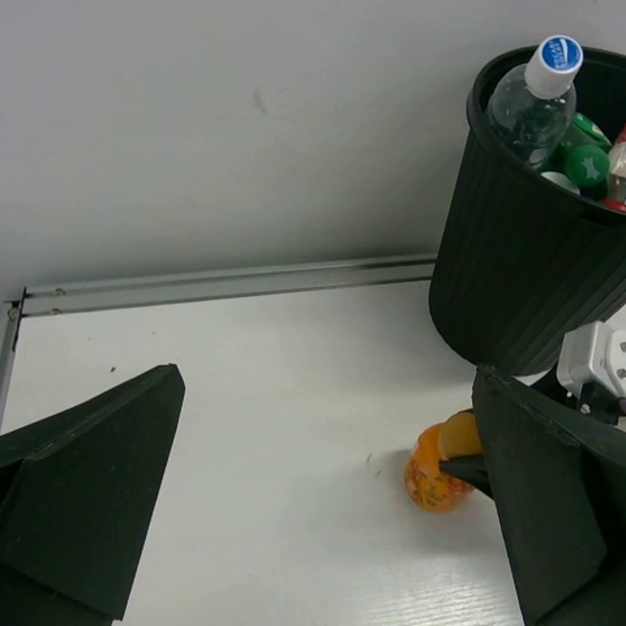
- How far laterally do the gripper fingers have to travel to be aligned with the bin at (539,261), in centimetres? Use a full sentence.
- The sideways correction needed to align the end effector with the bin at (539,261) is 16.9 cm to the right.
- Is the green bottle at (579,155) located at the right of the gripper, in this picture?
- yes
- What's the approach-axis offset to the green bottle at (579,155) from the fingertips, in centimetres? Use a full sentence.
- Moving straight along its axis, the tool tip reaches the level of the green bottle at (579,155) after 27.4 cm.
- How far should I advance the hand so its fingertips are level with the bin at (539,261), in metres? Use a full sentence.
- Counting only the direction the gripper points, the bin at (539,261) is ahead of the jaw tips by 0.222 m.
